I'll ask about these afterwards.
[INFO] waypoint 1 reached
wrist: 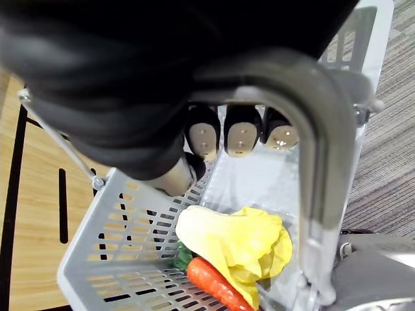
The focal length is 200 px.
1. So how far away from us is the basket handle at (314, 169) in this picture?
The depth is 6.2 centimeters.
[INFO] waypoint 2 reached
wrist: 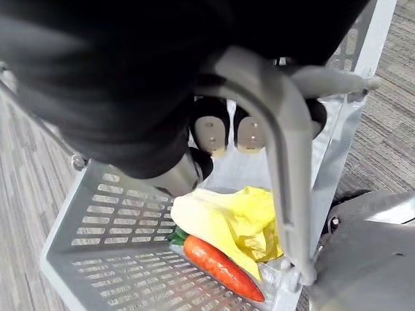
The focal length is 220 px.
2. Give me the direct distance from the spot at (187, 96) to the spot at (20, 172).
About 117.5 centimeters, straight-line.
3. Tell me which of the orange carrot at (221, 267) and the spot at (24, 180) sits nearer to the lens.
The orange carrot at (221, 267) is nearer.
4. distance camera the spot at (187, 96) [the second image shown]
The spot at (187, 96) sits about 6.8 centimeters away.
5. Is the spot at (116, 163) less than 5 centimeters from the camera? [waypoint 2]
No.
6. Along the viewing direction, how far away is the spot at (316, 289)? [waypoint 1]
The spot at (316, 289) sits about 12.9 centimeters away.
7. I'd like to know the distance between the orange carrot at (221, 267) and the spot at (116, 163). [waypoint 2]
I get 31.2 centimeters.
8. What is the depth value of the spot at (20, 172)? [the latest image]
Close to 93.8 centimeters.
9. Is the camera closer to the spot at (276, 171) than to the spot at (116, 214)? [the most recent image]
Yes.
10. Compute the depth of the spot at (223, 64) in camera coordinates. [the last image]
6.2 centimeters.
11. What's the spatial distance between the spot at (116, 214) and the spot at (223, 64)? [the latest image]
Looks like 32.3 centimeters.
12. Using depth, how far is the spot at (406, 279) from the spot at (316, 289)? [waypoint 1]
9.8 centimeters or so.
